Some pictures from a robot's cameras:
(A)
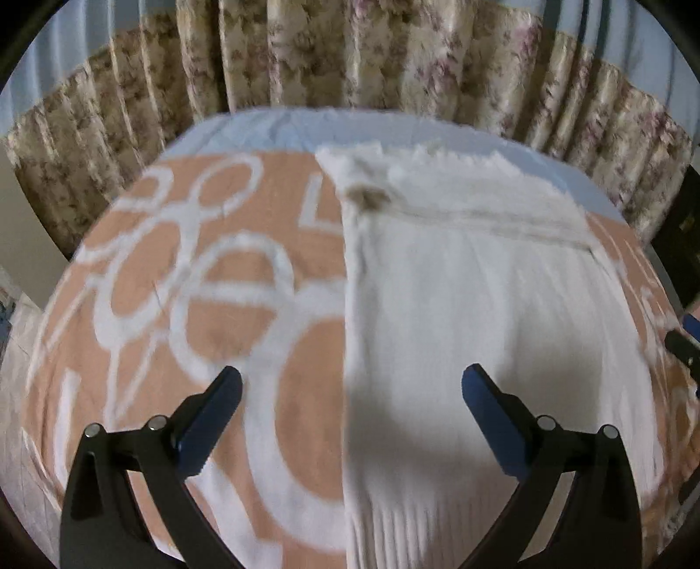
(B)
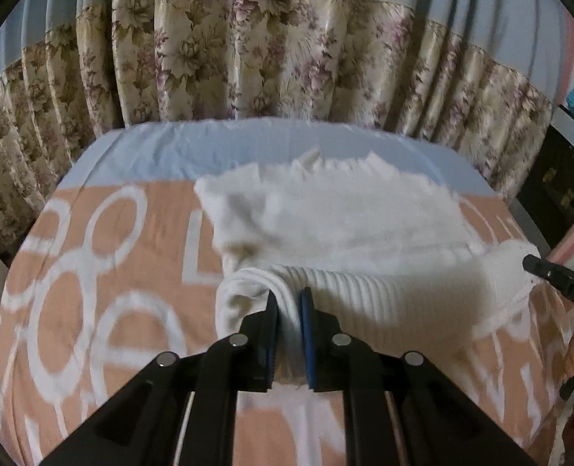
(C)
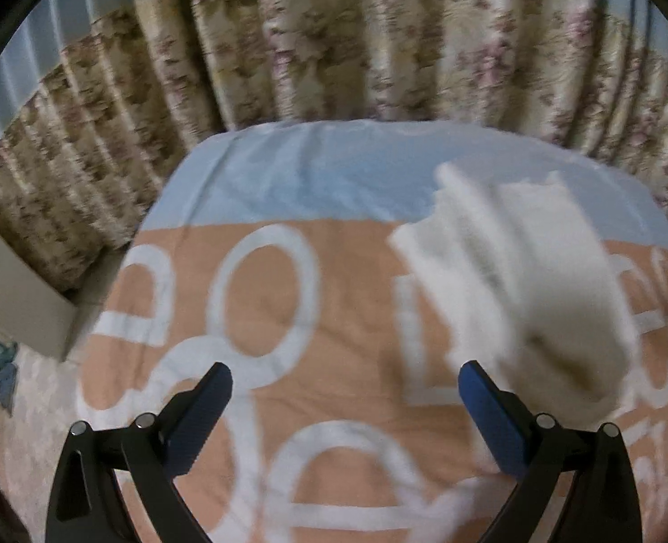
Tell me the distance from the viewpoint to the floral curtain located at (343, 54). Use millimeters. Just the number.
490
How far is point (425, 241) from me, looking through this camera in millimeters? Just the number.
233
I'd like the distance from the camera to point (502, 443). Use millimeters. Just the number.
62
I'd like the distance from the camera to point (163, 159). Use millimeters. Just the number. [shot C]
629
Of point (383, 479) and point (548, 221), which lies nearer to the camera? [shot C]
point (383, 479)
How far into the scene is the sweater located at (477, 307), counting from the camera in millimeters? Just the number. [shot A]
203
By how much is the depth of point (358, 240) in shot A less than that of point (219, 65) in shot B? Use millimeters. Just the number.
343
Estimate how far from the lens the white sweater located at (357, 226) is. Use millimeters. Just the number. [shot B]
280
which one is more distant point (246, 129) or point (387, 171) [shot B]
point (246, 129)
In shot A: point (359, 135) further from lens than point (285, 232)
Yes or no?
yes
